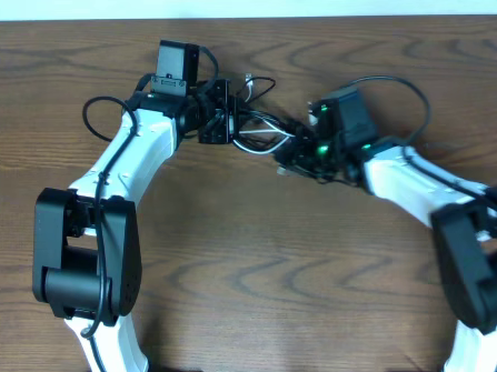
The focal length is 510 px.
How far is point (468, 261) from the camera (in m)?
0.487
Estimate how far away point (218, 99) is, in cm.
79.3
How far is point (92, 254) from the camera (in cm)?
52.0
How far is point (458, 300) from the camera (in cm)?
51.7
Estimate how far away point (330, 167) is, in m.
0.804
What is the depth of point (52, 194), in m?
0.495
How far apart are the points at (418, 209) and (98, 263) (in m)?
0.358
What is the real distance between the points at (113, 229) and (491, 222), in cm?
38.4
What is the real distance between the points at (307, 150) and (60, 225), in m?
0.455
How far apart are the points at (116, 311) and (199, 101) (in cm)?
36.7
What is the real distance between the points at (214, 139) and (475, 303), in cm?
47.5
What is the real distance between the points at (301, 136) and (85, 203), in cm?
41.9
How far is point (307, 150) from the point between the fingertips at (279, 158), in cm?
10.3
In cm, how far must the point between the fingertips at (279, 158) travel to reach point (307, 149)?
10.3
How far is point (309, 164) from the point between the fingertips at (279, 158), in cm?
10.4
